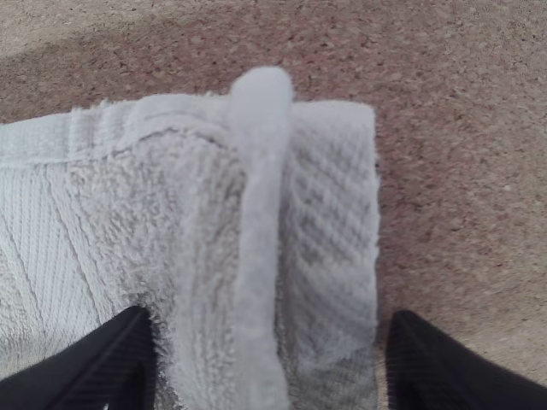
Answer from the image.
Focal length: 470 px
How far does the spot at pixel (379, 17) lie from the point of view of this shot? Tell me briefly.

Approximately 9.6 cm.

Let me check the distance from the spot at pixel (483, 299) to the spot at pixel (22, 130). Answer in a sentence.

My estimate is 12.3 cm.

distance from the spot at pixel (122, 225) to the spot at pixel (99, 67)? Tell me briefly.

4.0 cm or so.

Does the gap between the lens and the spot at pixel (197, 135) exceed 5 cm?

Yes.

